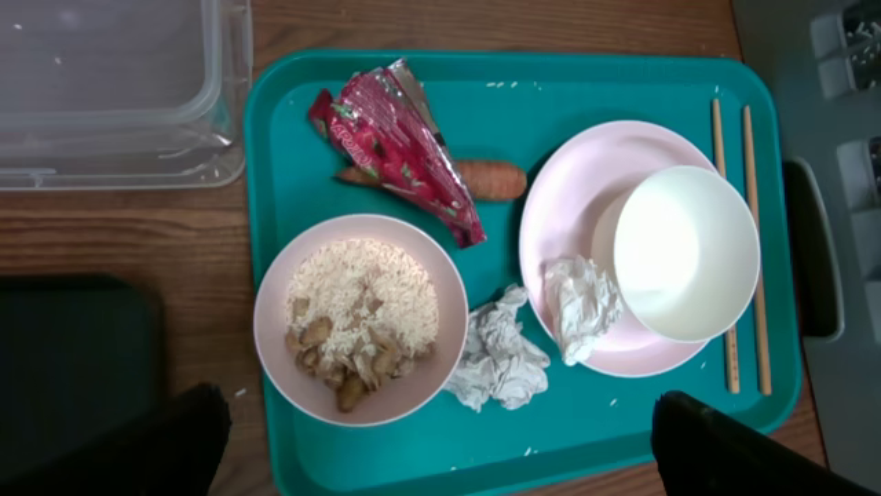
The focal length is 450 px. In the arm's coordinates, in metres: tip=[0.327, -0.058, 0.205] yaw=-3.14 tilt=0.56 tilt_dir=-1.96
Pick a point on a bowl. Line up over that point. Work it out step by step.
Bowl: pixel (408, 391)
Spot straight below the gripper: (369, 320)
Error right in the picture ≈ 0.024 m
Error up in the picture ≈ -0.043 m
Picture right, in the arm's axes = (cos(yaw), sin(yaw)) = (cos(-3.14), sin(-3.14)) = (-1.000, -0.002)
Picture up, in the arm's axes = (-sin(yaw), cos(yaw)) = (0.002, -1.000)
Move = error right × picture right + error up × picture up = 0.024 × (-1.000, -0.002) + (-0.043) × (0.002, -1.000) = (-0.024, 0.043) m
Target = tip + move = (0.327, -0.058) + (-0.024, 0.043) = (0.303, -0.015) m
Length of the move = √((-0.024)² + 0.043²) = 0.049 m
Lined up to begin with (within 0.02 m)? 0.049 ≥ 0.02, so no
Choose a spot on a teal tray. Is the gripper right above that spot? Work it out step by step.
Teal tray: pixel (454, 449)
Spot straight below the gripper: (369, 320)
Error right in the picture ≈ 0.063 m
Error up in the picture ≈ -0.093 m
Picture right, in the arm's axes = (cos(yaw), sin(yaw)) = (cos(-3.14), sin(-3.14)) = (-1.000, -0.002)
Picture up, in the arm's axes = (-sin(yaw), cos(yaw)) = (0.002, -1.000)
Move = error right × picture right + error up × picture up = 0.063 × (-1.000, -0.002) + (-0.093) × (0.002, -1.000) = (-0.063, 0.093) m
Target = tip + move = (0.327, -0.058) + (-0.063, 0.093) = (0.264, 0.035) m
Length of the move = √((-0.063)² + 0.093²) = 0.112 m
Lined up (within 0.02 m)? 0.112 ≥ 0.02, so no
